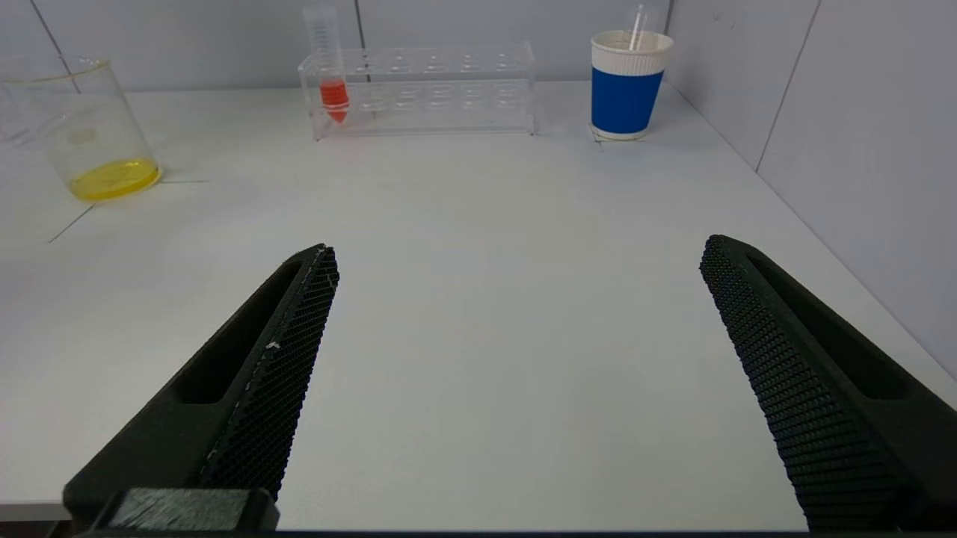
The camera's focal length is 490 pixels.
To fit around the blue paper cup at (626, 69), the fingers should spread 6.4 cm.
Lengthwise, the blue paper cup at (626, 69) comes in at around 9.8 cm.
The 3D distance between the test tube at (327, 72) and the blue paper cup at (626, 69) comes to 29.7 cm.
